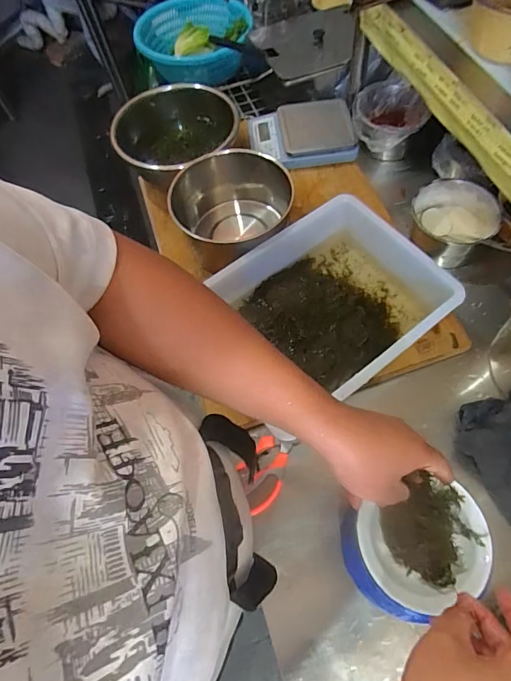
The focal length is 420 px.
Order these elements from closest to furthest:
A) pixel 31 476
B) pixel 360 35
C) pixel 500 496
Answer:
pixel 31 476, pixel 500 496, pixel 360 35

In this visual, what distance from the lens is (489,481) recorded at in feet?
1.99

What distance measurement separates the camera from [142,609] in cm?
24.7

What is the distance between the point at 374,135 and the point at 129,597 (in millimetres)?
898

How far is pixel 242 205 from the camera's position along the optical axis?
2.737ft

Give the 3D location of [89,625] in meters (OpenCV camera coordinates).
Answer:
(-0.082, 0.141, 0.232)

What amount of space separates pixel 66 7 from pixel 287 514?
2.56m

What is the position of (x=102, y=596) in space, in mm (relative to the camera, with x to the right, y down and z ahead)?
(-79, 134, 243)

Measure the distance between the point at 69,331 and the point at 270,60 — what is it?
1051mm

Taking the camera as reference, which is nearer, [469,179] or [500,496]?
[500,496]

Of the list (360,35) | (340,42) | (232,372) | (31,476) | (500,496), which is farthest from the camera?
(340,42)

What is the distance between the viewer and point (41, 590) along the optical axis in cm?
22.2

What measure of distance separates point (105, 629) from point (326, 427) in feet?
0.68

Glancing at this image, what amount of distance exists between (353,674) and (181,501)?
0.42m

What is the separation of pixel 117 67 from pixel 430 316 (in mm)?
2372

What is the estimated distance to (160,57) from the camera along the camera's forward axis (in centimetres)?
118.8

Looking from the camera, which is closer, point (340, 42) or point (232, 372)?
point (232, 372)

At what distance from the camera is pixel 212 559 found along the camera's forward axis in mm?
316

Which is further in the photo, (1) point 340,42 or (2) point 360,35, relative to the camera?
(1) point 340,42

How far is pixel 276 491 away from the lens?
62.9cm

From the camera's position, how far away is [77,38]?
216.6cm

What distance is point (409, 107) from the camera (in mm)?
897

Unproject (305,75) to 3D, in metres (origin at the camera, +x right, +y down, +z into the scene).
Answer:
(0.131, -0.684, 1.020)
